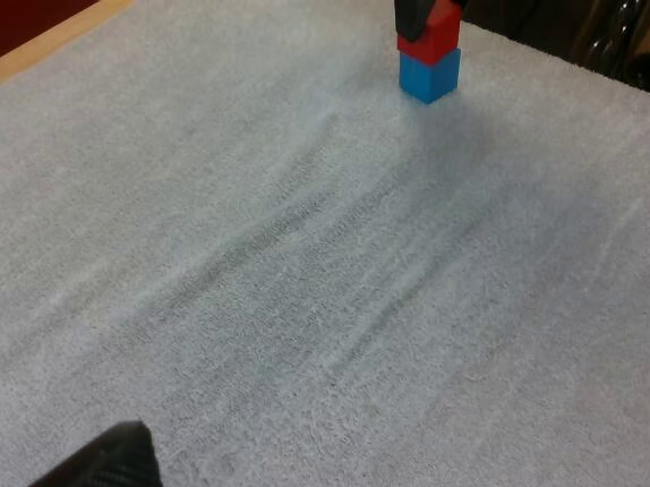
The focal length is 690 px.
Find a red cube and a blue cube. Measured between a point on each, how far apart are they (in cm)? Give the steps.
Red cube: pixel (438, 40), depth ≈ 59.2 cm
Blue cube: pixel (426, 82), depth ≈ 61.9 cm
Offset across the image ≈ 2.9 cm
Depth offset = 61.9 - 59.2 = 2.7 cm
Straight-line distance = √(offset across the image² + depth offset²) = √(2.9² + 2.7²) = 4.0 cm
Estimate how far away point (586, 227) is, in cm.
53.9
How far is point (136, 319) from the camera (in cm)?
48.2
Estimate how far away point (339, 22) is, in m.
0.715
